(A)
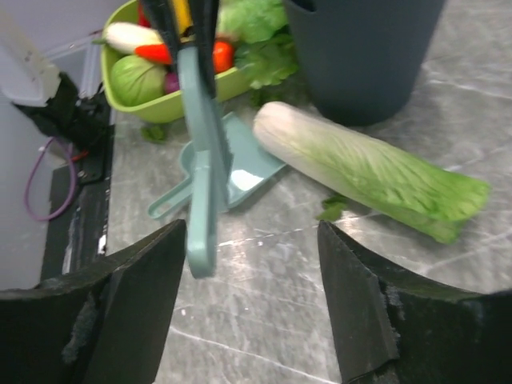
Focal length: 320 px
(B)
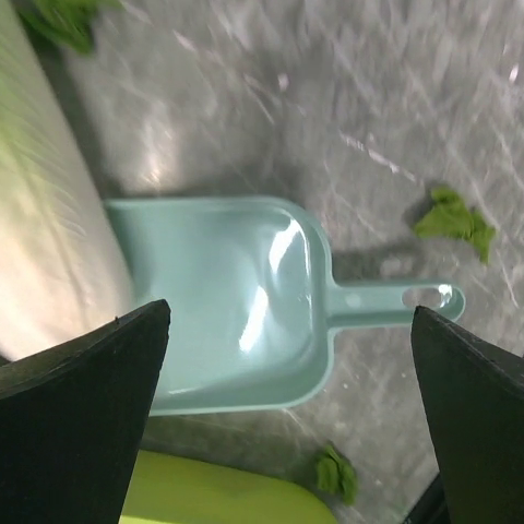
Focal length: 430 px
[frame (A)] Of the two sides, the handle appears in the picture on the left.
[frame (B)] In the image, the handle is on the right.
